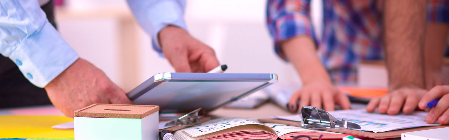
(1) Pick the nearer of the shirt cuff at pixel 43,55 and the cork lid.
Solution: the cork lid
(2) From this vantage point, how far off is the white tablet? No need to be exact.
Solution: around 25 in
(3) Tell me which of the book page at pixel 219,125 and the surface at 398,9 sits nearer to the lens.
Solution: the book page at pixel 219,125
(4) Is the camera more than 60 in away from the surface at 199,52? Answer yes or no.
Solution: no
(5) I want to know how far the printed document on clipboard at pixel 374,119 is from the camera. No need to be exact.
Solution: around 26 in
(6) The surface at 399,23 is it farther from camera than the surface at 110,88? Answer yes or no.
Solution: yes
